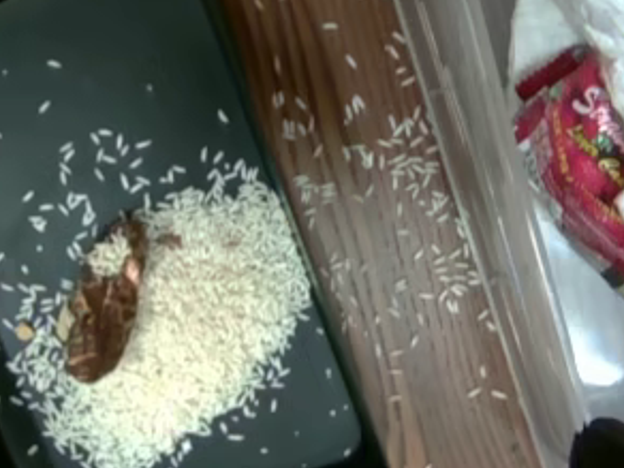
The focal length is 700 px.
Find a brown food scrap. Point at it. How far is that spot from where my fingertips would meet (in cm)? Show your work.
Where the fingertips would meet: at (238, 447), depth ≈ 9.5 cm
Brown food scrap: at (105, 293), depth ≈ 29.5 cm
Ahead = object depth − fingertip depth = 29.5 − 9.5 = 20.0 cm
Right of the fingertips ≈ -5.8 cm
Down from the fingertips ≈ 0.5 cm
Total distance = √(ahead² + right² + down²) = √(20.0² + (-5.8)² + 0.5²) = 20.8 cm
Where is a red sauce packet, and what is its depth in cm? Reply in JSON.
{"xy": [575, 144], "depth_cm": 26.3}
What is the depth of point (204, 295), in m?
0.309
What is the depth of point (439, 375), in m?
0.309
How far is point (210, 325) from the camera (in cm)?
31.1
